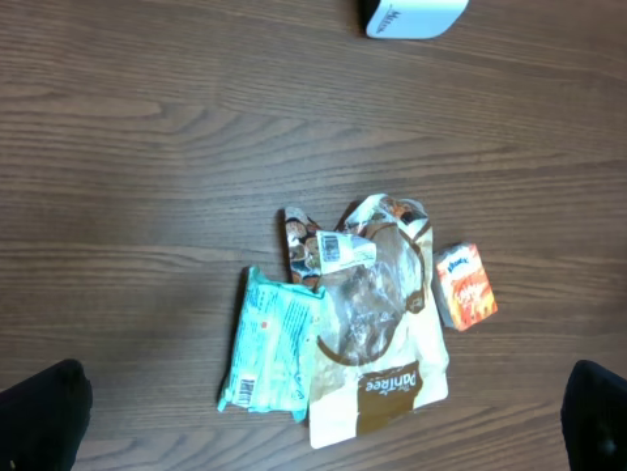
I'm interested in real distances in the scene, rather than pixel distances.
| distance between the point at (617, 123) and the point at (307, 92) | 15.3 inches |
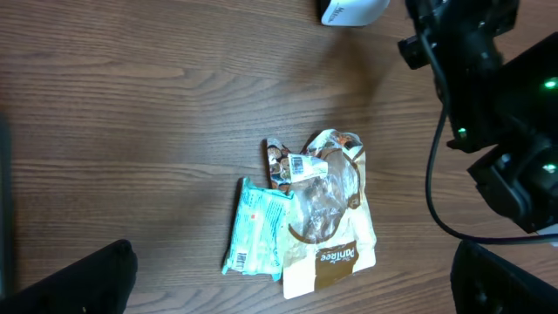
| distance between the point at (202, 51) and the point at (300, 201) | 9.4 inches |
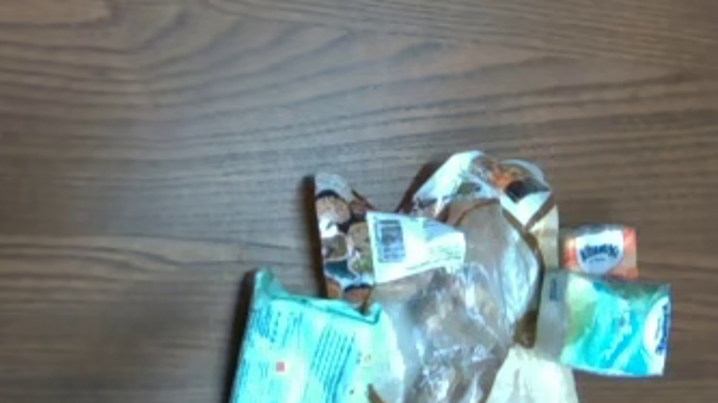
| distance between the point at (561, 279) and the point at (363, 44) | 6.8 inches |
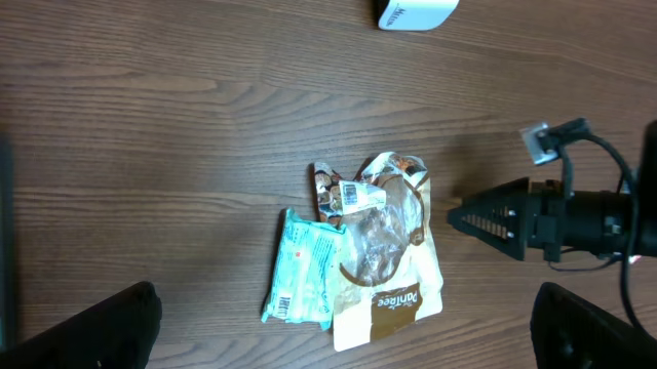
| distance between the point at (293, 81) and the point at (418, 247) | 9.8 inches |
